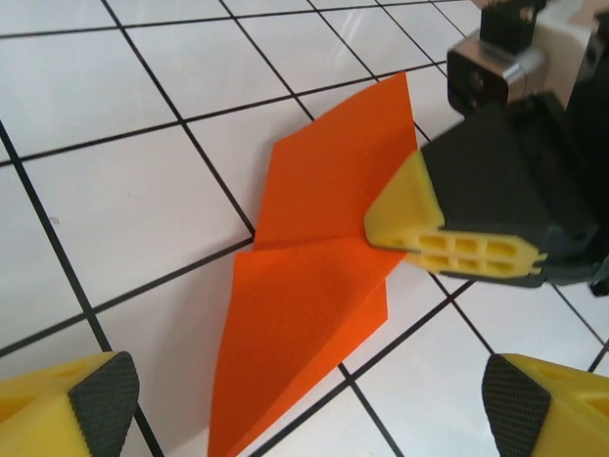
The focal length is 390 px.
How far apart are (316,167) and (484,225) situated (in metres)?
0.109

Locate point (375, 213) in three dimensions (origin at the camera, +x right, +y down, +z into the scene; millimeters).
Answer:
(29, -6, 161)

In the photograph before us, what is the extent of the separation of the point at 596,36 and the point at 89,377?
182 millimetres

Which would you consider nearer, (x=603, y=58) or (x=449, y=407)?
(x=603, y=58)

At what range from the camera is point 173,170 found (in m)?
0.246

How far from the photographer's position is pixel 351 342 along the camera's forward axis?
222mm

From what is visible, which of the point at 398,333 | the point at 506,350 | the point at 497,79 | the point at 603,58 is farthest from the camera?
the point at 506,350

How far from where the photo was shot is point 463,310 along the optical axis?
0.268 m

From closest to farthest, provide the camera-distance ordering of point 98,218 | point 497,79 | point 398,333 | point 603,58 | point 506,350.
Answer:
point 603,58 < point 497,79 < point 98,218 < point 398,333 < point 506,350

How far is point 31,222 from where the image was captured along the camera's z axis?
0.201 m

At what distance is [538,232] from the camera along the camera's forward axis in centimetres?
12.2

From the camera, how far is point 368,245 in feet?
0.544

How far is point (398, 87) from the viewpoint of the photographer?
0.207 metres

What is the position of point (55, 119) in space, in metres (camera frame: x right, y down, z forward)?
(-0.153, -0.067, 0.236)

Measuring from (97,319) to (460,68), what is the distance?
21.9 centimetres

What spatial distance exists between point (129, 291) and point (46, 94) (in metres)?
0.143

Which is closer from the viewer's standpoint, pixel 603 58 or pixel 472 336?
pixel 603 58

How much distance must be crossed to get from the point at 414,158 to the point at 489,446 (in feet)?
0.605

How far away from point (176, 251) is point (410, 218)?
0.137 metres

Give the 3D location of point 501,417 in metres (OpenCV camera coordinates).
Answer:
(0.045, 0.043, 0.087)

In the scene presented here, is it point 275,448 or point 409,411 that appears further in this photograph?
point 409,411

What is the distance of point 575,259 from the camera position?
0.454 ft

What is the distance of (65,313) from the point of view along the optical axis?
0.608 feet
